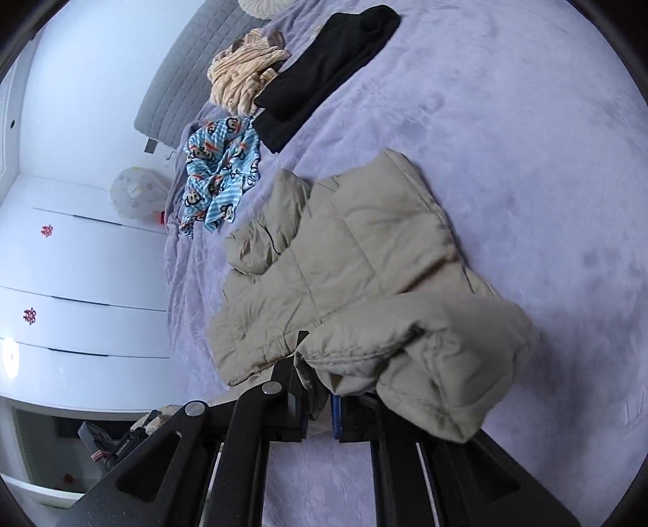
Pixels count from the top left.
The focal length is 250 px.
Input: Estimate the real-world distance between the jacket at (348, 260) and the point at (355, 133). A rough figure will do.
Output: roughly 9 inches
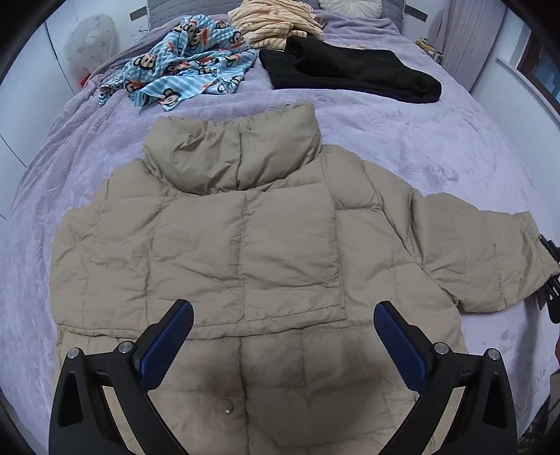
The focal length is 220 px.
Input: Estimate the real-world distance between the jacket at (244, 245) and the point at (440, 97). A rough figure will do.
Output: roughly 28 inches
